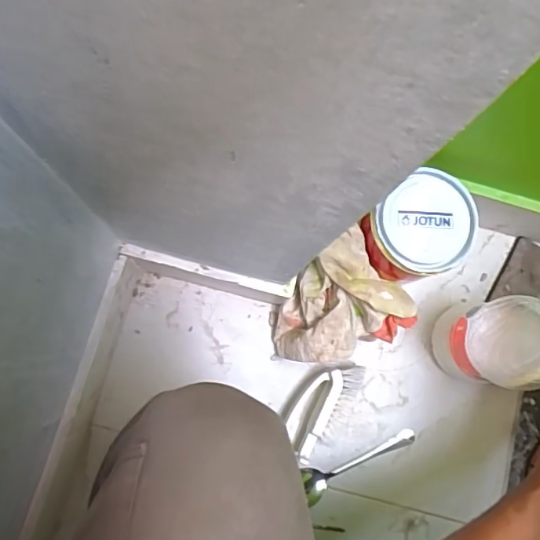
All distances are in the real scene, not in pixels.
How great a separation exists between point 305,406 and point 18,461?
306mm

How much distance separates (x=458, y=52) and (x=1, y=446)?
14.41 inches

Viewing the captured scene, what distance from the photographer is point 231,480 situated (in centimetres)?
24.6

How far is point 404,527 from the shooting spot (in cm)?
58.0

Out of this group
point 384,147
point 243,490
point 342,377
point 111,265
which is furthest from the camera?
point 342,377

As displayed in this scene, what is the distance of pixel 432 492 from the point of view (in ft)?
1.94

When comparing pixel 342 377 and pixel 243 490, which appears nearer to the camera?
pixel 243 490

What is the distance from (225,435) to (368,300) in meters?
0.30

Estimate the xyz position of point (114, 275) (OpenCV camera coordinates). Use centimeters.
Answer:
(-15.5, 0.5, 49.7)

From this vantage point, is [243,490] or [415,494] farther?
[415,494]

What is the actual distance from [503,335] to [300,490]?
0.983 ft

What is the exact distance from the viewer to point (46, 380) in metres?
0.40

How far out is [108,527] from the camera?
0.823 feet

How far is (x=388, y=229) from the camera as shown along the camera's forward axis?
1.633 feet

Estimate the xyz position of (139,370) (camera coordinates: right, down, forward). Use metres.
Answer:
(-0.151, 0.117, 0.580)

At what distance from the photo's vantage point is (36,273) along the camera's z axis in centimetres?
31.1

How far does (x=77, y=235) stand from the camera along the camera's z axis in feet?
1.19

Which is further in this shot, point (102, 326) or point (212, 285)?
point (212, 285)

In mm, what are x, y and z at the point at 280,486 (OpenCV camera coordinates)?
(5, 110, 256)

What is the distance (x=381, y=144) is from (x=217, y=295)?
0.46m

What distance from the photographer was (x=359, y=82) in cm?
12.6

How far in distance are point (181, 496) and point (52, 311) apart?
18.1 cm

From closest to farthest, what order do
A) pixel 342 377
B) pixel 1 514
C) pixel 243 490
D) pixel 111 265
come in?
pixel 243 490 < pixel 1 514 < pixel 111 265 < pixel 342 377
